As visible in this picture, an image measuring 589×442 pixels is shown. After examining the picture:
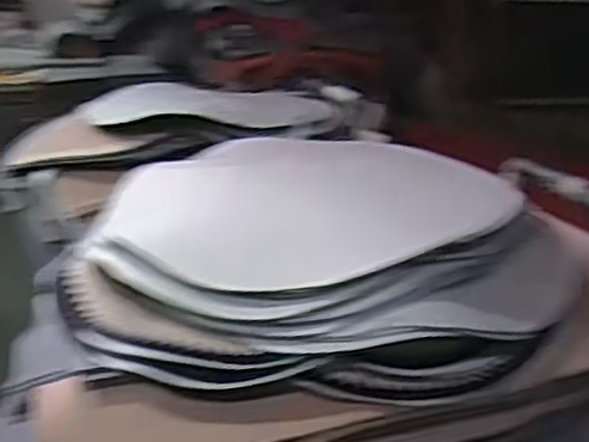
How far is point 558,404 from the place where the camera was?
175.2 cm

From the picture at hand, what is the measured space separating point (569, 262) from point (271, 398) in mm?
815

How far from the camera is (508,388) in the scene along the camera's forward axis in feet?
5.598

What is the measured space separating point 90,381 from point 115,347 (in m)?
0.118

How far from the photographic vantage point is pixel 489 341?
1.661m

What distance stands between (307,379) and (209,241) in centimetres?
37.3

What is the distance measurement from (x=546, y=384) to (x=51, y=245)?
1699mm

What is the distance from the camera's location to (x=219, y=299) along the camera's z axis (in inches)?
62.17

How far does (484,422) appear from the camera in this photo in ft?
5.619

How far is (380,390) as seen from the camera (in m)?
1.580

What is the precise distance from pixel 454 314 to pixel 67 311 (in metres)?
0.838

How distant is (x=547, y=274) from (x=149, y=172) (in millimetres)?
1042

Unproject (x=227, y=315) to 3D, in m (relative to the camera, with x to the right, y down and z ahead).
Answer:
(-0.133, 0.188, 1.566)

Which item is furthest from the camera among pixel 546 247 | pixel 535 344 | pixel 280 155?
pixel 280 155

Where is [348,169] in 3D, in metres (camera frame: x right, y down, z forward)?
(0.133, -0.129, 1.940)

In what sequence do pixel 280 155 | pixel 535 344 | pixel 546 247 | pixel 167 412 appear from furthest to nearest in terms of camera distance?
pixel 280 155
pixel 546 247
pixel 535 344
pixel 167 412

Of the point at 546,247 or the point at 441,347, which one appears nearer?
the point at 441,347

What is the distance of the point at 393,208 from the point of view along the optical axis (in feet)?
5.723

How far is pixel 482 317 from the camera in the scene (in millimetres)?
1653

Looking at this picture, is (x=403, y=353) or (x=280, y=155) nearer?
(x=403, y=353)

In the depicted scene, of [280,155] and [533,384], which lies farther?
[280,155]

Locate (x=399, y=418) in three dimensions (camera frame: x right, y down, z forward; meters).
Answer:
(0.214, 0.403, 1.607)

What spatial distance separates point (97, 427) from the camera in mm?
1482
